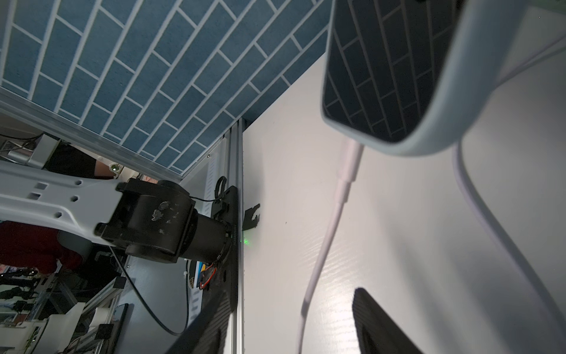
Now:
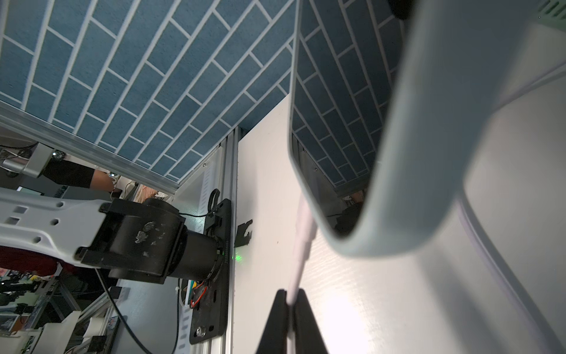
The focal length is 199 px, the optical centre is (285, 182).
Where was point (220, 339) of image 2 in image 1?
[232, 315]
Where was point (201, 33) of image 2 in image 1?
[208, 23]
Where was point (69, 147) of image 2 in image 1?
[74, 137]
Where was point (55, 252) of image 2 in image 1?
[76, 228]
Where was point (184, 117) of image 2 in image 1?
[189, 108]
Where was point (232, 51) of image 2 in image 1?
[237, 41]
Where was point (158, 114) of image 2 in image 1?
[164, 104]
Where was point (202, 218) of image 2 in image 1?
[210, 203]
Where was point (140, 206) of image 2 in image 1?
[155, 186]
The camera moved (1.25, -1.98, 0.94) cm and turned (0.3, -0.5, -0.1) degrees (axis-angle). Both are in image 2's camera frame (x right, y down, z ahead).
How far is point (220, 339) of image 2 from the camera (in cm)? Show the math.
Same point in image 1: (232, 315)
Lens distortion: small, but non-square pixels can throw off triangulation
Estimated depth ≈ 24.7 cm
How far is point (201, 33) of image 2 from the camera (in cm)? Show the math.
Same point in image 1: (208, 23)
Lens distortion: small, but non-square pixels can throw off triangulation
Estimated depth ≈ 35.0 cm
